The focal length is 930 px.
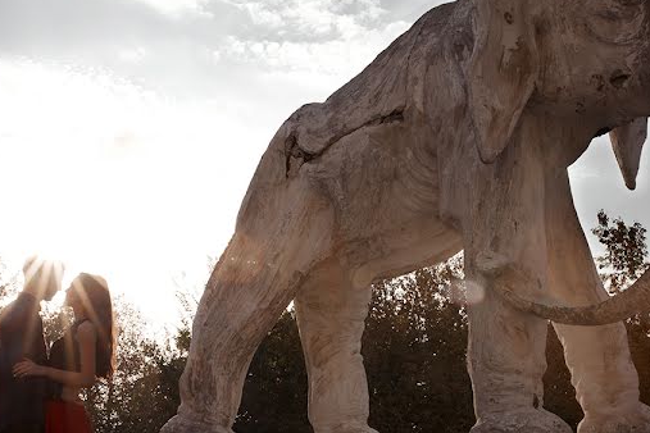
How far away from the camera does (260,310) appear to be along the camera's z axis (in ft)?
20.0

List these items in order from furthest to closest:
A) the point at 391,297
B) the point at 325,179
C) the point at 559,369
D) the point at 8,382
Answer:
the point at 391,297 > the point at 559,369 > the point at 325,179 > the point at 8,382

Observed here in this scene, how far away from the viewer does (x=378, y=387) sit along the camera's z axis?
15395 mm

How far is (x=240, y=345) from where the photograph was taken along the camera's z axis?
20.1ft

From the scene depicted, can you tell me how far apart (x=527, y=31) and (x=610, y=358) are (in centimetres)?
191

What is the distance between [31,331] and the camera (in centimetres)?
483

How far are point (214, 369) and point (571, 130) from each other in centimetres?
270

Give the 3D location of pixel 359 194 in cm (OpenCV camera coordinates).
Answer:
(22, -14, 602)

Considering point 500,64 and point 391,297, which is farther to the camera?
point 391,297

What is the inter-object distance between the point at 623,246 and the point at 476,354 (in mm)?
9485

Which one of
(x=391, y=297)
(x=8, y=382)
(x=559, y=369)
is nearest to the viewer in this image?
(x=8, y=382)

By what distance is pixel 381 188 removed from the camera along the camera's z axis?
5968 millimetres

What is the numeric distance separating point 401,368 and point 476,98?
36.3 ft

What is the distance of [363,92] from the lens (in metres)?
6.08

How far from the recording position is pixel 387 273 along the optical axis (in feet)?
21.0

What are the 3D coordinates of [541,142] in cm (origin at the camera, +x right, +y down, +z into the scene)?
(123, -42, 537)

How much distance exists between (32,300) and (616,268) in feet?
35.0

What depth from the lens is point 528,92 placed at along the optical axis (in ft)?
16.5

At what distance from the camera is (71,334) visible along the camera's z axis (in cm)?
487

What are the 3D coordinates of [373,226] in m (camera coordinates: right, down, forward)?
(0.31, 0.06, 6.06)

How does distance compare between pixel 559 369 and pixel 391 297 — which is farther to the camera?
pixel 391 297

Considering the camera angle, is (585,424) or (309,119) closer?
(585,424)

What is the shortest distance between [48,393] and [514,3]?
318cm
